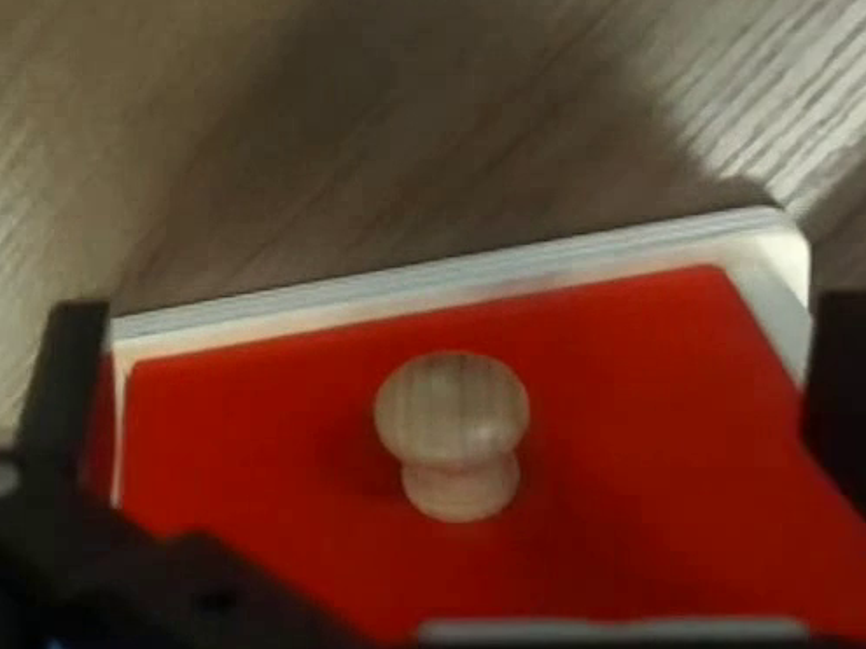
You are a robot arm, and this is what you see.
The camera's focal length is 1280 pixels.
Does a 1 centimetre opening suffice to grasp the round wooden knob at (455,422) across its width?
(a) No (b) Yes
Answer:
a
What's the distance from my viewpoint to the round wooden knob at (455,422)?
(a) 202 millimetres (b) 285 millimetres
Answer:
a
